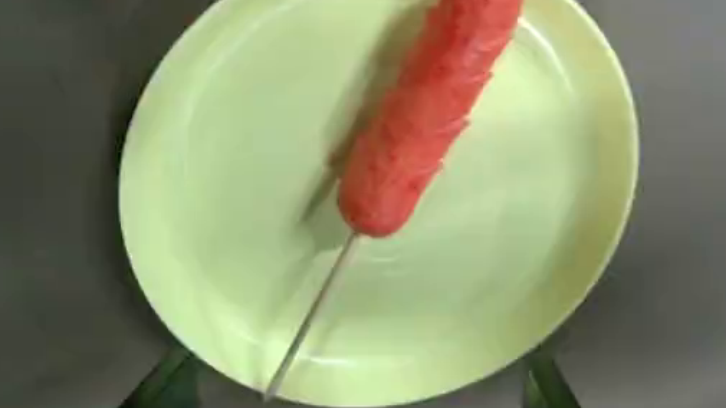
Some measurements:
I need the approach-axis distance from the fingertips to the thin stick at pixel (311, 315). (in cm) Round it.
roughly 6 centimeters
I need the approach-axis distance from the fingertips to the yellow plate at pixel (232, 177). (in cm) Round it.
roughly 4 centimeters
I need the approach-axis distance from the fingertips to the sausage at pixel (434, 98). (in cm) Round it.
roughly 2 centimeters
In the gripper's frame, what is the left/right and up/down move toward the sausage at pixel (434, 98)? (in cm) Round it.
right by 2 centimeters / up by 7 centimeters
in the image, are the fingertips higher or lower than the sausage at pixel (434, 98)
lower
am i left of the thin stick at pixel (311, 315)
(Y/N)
N
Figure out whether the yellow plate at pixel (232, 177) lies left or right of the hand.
left
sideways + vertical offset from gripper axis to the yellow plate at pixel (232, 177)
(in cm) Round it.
left by 5 centimeters / up by 5 centimeters
